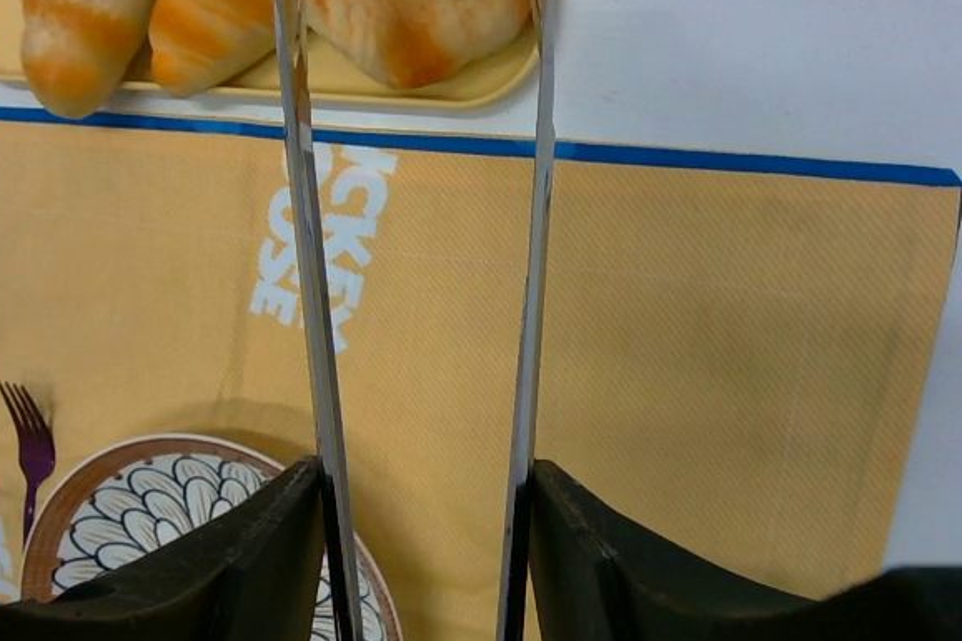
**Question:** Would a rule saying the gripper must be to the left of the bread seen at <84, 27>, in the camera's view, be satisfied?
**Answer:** no

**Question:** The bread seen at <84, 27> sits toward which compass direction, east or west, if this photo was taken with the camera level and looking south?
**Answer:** east

